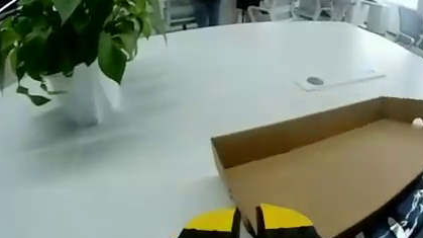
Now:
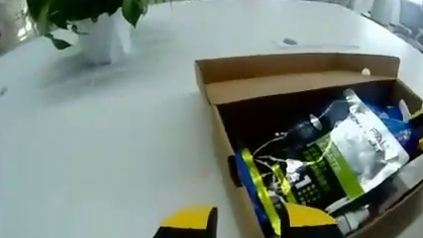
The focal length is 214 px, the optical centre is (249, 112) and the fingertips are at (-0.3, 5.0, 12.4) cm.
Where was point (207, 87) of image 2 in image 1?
[229, 173]
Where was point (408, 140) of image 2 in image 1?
out of view
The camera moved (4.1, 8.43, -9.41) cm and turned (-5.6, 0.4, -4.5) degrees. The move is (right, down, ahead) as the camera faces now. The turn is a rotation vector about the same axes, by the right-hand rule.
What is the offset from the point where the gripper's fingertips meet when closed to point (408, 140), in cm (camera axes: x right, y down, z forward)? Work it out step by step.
Match in image 1: out of view, so can't triangulate
Depth ≈ 20.0 cm
Right of the camera ≈ 18.9 cm
Down from the camera ≈ 3.3 cm
From the fingertips = (right, down, depth) − fingertips = (18.9, 3.3, 20.0) − (-0.3, 5.0, 12.4) = (19.2, -1.7, 7.6) cm
Between the fingers? no
